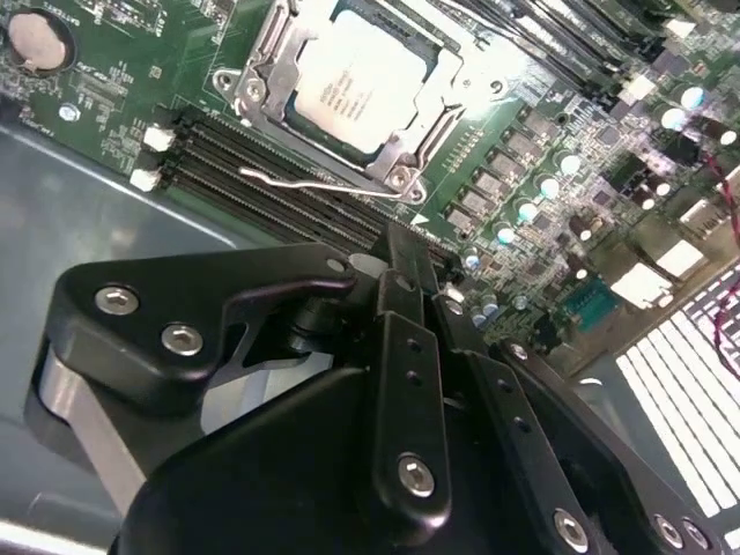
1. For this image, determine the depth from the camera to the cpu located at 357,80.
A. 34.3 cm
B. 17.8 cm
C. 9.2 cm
B
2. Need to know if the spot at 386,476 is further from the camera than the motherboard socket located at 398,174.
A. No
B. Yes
A
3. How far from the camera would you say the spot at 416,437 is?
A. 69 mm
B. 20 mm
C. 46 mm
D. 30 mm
A
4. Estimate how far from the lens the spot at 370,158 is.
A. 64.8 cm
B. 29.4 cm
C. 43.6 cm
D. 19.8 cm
D
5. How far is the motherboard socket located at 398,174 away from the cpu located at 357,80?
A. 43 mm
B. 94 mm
A
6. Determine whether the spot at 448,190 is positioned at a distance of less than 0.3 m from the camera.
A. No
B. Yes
B
